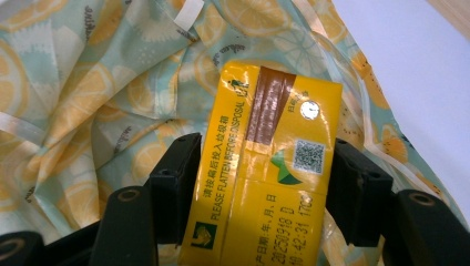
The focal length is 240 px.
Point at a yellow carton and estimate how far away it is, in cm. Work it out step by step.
Pixel: (253, 226)
Endpoints: (201, 161), (327, 186)
Apparent span = √((327 − 201)² + (186 − 161)²) = 128 px
Real span ≈ 3.7 cm
Distance = focal length × real span ÷ apparent span = 240 × 3.7 ÷ 128 = 6.9 cm
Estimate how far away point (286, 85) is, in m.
0.076
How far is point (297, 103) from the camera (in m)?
0.076
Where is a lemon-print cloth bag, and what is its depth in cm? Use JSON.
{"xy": [110, 74], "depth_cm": 12.9}
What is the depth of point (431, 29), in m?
0.214
